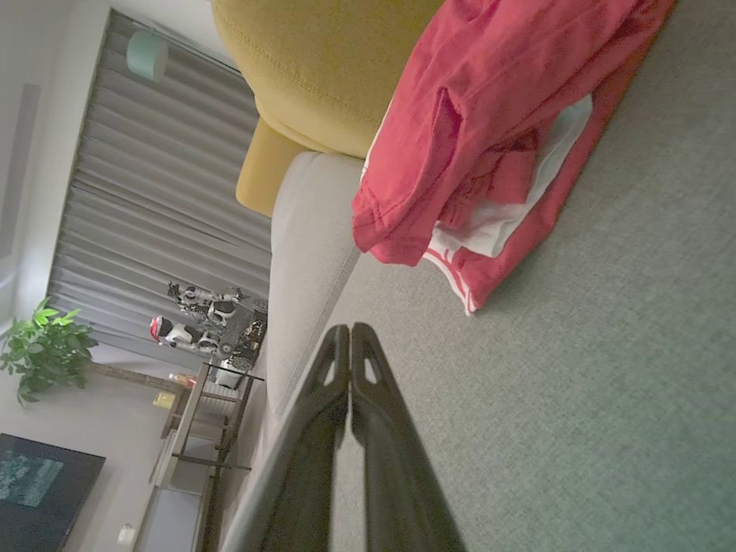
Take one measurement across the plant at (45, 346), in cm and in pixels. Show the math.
True size ~ 64.3 cm
Opposite edges: (29, 319), (67, 385)
Size in pixels = sqrt((67 - 29)**2 + (385 - 319)**2) = 76 px
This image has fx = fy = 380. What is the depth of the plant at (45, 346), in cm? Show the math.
Depth = focal length * true size / size in pixels = 380 * 64.3 / 76 = 321.5 cm
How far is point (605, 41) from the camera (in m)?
0.14
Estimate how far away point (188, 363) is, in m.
4.08
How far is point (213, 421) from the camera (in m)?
3.59
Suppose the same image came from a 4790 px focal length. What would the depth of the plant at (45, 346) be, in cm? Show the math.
Depth = focal length * true size / size in pixels = 4790 * 64.3 / 76 = 4052.6 cm
